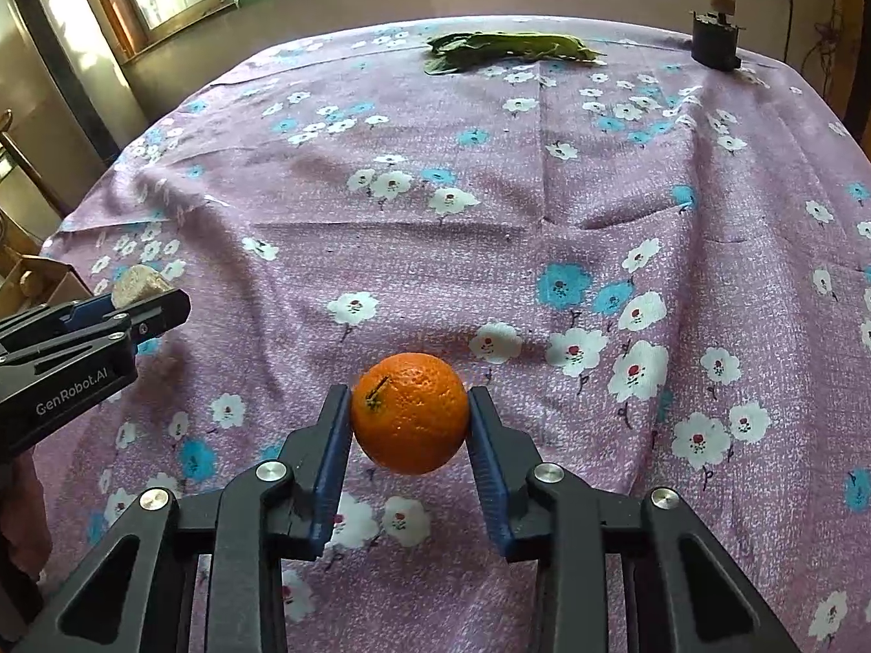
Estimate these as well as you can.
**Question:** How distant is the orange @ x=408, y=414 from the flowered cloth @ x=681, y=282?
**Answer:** Approx. 118 mm

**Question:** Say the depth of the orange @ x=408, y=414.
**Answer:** Approx. 104 mm

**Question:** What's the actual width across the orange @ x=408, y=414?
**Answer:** Approx. 34 mm

